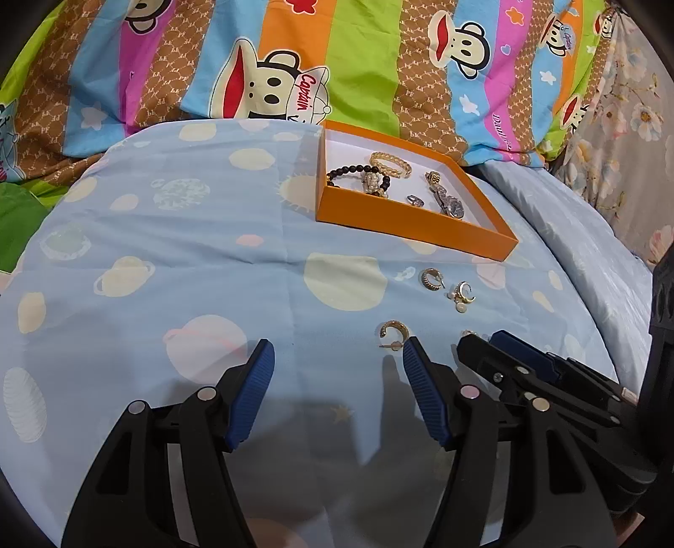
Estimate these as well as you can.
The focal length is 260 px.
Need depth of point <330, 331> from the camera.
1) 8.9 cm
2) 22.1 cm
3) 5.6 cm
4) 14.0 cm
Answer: 4
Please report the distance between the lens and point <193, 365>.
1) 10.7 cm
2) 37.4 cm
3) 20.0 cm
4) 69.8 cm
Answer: 1
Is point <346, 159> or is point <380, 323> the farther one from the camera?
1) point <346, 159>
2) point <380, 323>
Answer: 1
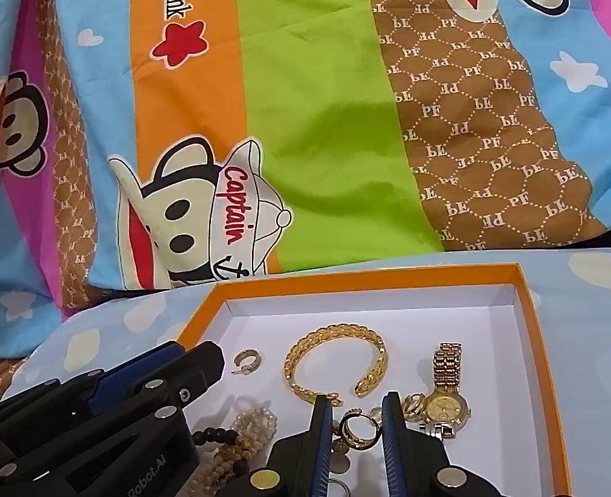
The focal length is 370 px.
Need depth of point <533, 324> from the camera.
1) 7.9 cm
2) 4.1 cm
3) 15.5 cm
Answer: 3
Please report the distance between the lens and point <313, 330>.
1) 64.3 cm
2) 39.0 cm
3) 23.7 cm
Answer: 3
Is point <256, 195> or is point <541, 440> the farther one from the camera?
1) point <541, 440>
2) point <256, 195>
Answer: 2
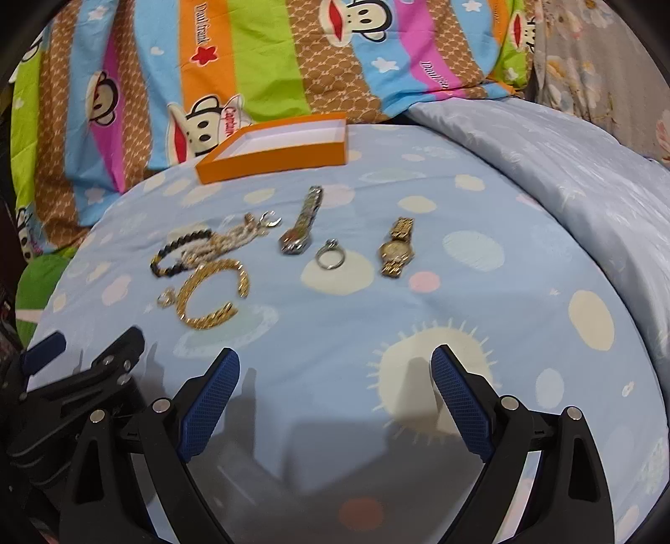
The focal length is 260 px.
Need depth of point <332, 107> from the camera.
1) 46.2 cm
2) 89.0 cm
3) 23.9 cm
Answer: 1
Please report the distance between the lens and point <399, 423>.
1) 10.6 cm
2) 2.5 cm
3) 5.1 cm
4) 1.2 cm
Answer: 1
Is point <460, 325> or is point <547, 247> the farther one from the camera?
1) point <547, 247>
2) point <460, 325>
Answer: 1
